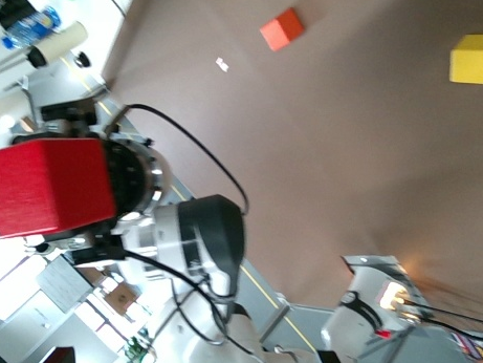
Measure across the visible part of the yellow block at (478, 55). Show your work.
Actual span ≈ 7.2 cm
Endpoints: (478, 34), (478, 84)
Span in pixels = 84 − 34 = 50 px
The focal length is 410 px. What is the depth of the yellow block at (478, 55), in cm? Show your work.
Distance from the camera = focal length × actual span ÷ span in pixels = 410 × 7.2 ÷ 50 = 59.0 cm
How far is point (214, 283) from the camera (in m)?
0.583
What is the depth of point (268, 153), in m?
1.131
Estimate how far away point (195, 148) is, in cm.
139.7
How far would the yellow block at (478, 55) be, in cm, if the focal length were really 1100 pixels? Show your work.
Distance from the camera = focal length × actual span ÷ span in pixels = 1100 × 7.2 ÷ 50 = 158.4 cm
